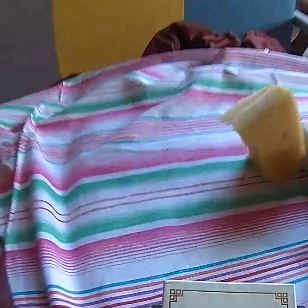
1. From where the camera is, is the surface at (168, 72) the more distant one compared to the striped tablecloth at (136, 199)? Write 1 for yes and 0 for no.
1
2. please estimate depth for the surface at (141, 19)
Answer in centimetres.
79.7cm
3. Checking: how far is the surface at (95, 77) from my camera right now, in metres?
0.467m
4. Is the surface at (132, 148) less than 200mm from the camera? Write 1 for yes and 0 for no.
0
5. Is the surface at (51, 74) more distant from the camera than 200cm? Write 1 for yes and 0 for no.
0
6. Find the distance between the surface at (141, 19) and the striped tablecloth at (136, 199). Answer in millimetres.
711mm
